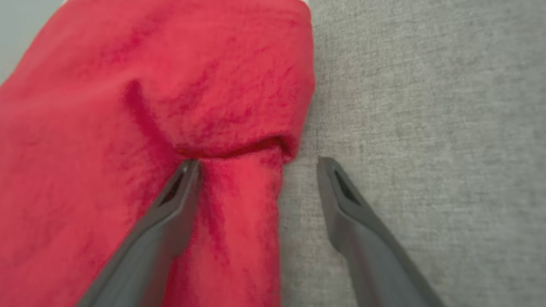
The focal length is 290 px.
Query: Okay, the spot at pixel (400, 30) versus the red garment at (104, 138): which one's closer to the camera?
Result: The red garment at (104, 138)
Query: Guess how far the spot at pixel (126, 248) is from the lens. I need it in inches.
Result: Around 2.7 in
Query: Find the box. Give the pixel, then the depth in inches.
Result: Can't see any box
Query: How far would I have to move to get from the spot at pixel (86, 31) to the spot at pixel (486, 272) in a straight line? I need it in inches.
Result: Around 5.6 in
